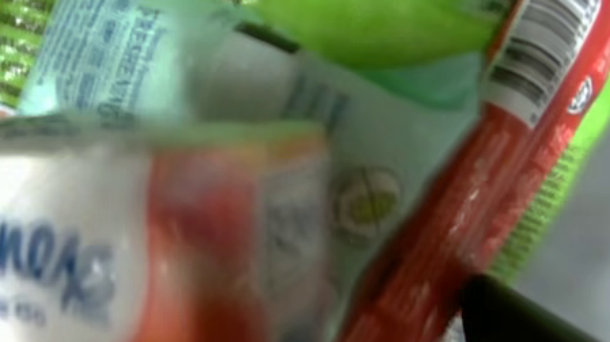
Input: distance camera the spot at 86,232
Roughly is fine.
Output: Around 5 centimeters
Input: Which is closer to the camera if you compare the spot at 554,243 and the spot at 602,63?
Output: The spot at 602,63
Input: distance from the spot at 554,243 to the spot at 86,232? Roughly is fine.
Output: Around 11 centimeters
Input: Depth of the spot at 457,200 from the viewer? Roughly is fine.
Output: Around 9 centimeters
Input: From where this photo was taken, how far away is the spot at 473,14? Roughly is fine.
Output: Around 9 centimeters
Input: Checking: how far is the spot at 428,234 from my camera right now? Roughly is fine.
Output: Around 9 centimeters
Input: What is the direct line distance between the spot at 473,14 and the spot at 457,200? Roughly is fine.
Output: Around 4 centimeters
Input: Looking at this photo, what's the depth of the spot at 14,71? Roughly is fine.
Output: Around 9 centimeters
